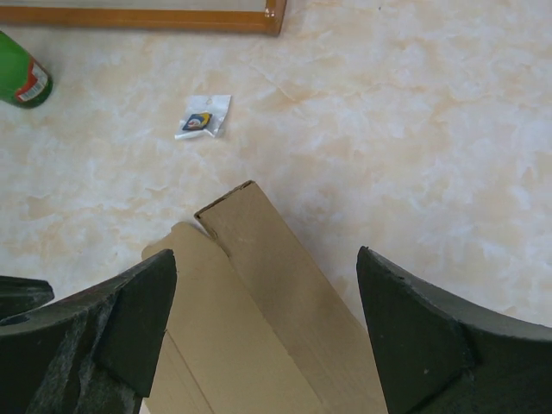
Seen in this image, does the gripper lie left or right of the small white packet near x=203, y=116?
Right.
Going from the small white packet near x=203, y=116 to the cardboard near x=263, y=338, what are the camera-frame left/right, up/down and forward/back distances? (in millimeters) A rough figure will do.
Right by 67 millimeters, down by 222 millimeters, back by 53 millimeters.
